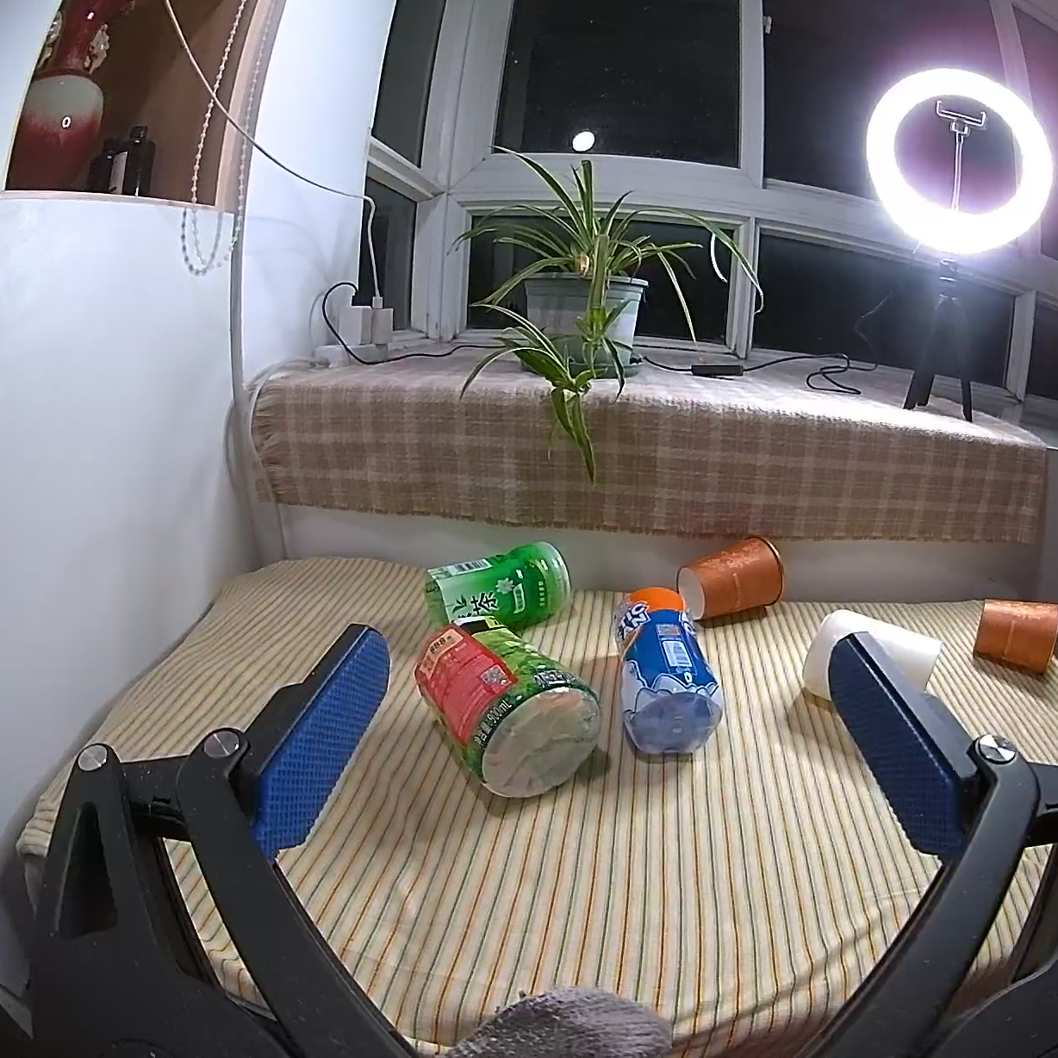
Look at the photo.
the blue bottle near x=672, y=698 camera range - 30 cm
the blue bottle near x=672, y=698 span across - 6 cm
distance between the orange paper cup near x=1017, y=636 and the green bottle near x=524, y=585 - 46 cm
